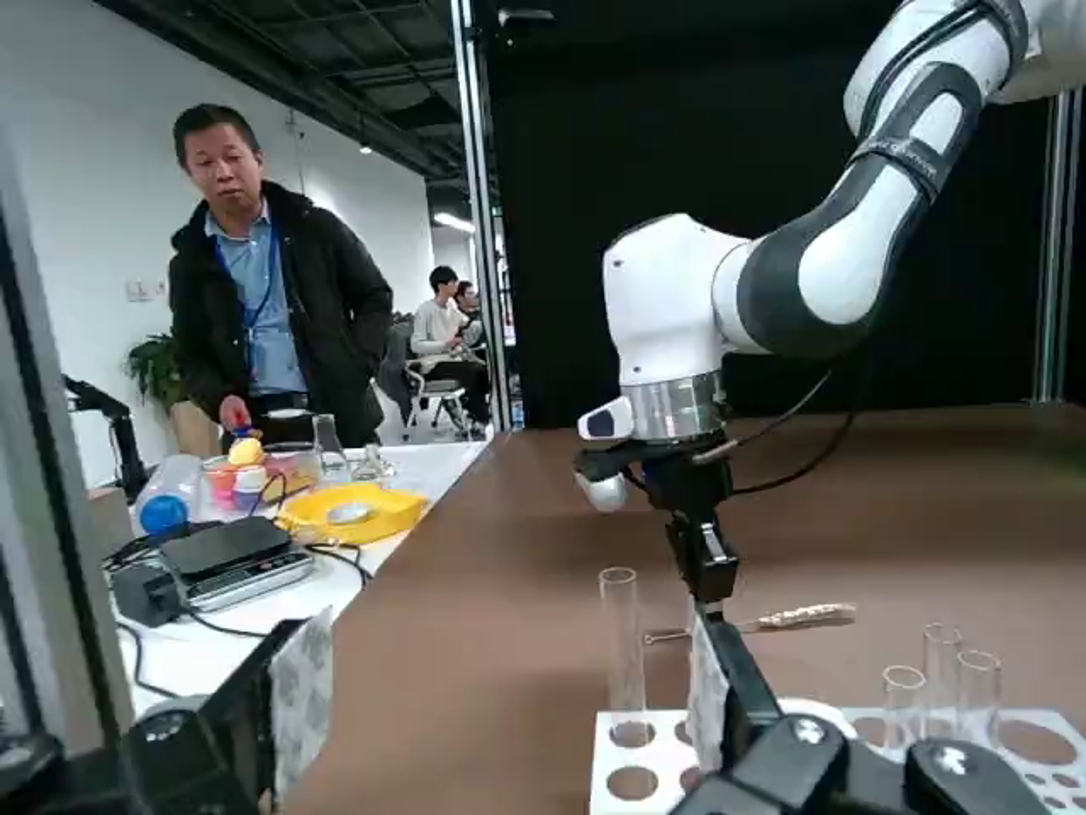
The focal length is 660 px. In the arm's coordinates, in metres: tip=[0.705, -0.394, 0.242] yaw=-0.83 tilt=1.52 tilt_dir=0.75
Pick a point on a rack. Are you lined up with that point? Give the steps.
Rack: at (677, 770)
Going straight down, the gripper lands: below the image
Offset right in the image ≈ 0.051 m
Offset up in the image ≈ 0.121 m
Image right, in the arm's axes = (cos(yaw), sin(yaw)) = (cos(-0.83), sin(-0.83)) = (0.675, -0.738)
Image up, in the arm's axes = (-sin(yaw), cos(yaw)) = (0.738, 0.675)
Move = offset right * image right + offset up * image up = 0.051 * (0.675, -0.738) + 0.121 * (0.738, 0.675) = (0.124, 0.044) m
Goal = tip + move = (0.705, -0.394) + (0.124, 0.044) = (0.829, -0.350) m
Distance to move = sqrt(0.124^2 + 0.044^2) = 0.132 m
Lined up (within 0.02 m)? 0.132 >= 0.02, so no
